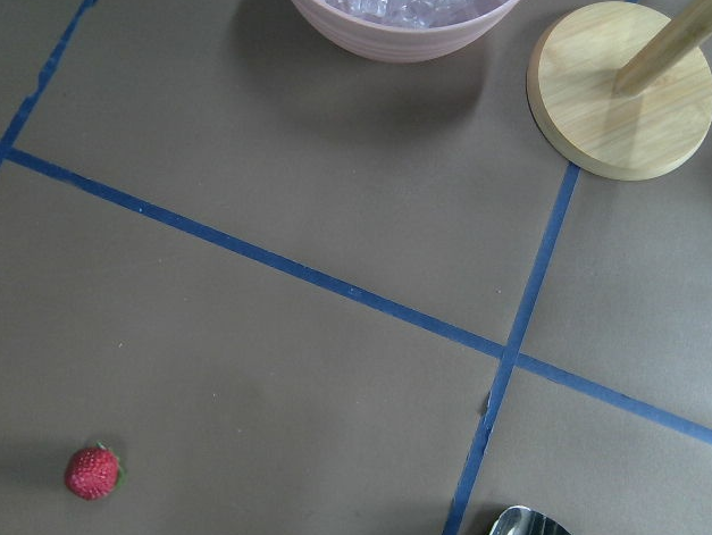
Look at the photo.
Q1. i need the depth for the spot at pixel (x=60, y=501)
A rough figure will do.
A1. 34 centimetres

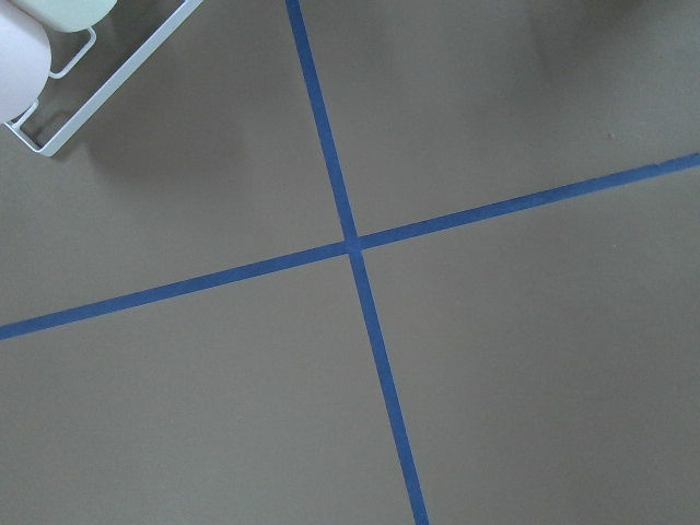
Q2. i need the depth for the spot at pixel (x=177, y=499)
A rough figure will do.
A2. 39 centimetres

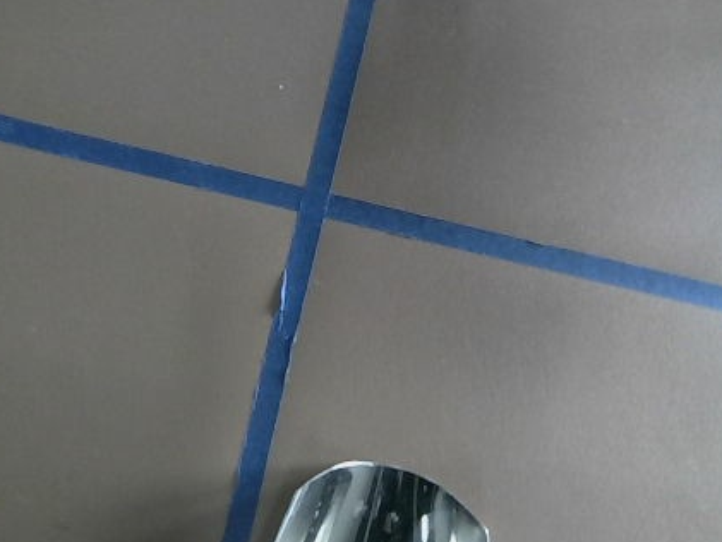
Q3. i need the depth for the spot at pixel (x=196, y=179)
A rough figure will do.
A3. 30 centimetres

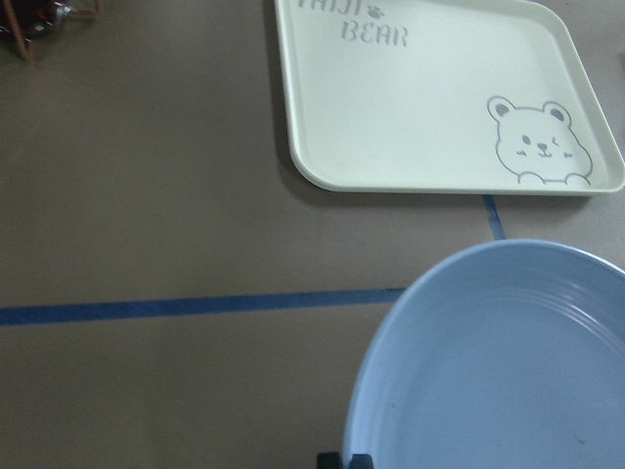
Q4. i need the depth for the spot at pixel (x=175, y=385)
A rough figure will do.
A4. 23 centimetres

